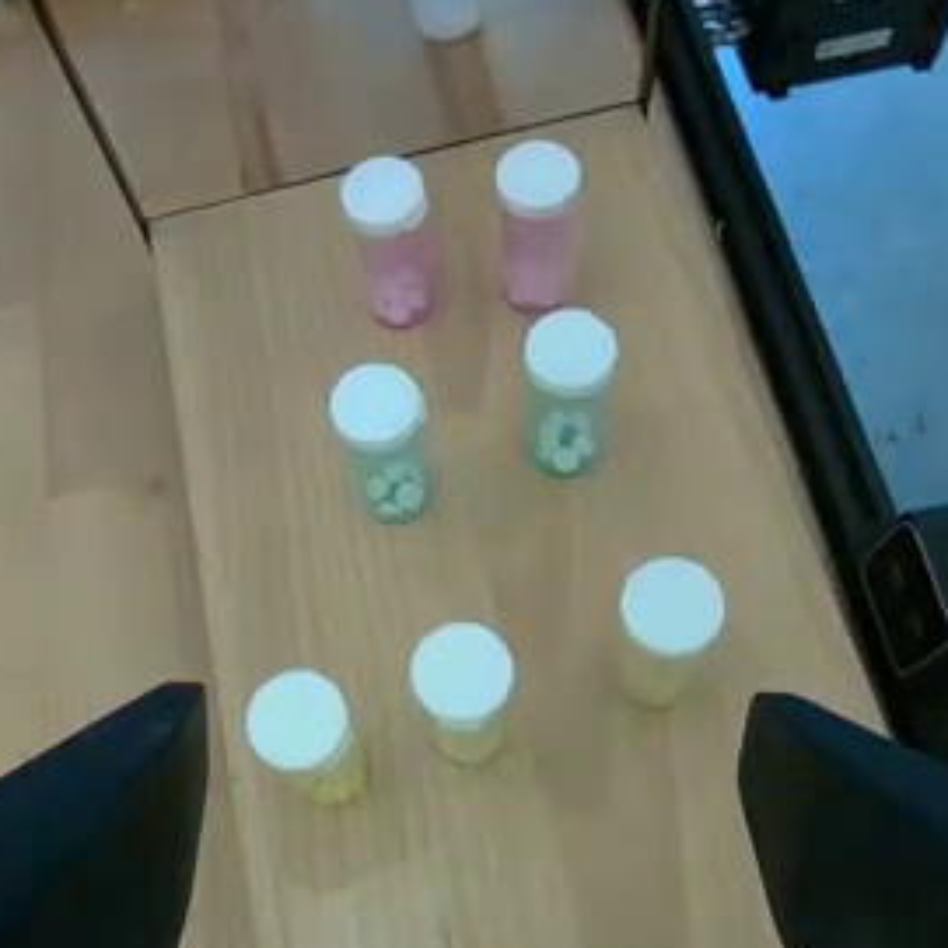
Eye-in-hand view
Question: Which direction, left or right from the camera's perspective, does the bottle at column 386, row 194 travel if someone pushes it directly toward the white cap at column 571, row 341?
A) right B) left
Answer: A

Question: Suppose the frame gets spun around a half turn. Would the pale round cap at column 292, row 718 then be to the left or right of the white cap at column 571, row 341?
A) left B) right
Answer: B

Question: Could the gripper sweep through the whole left half of the photo and hit the pale round cap at column 292, row 718?
A) no B) yes
Answer: B

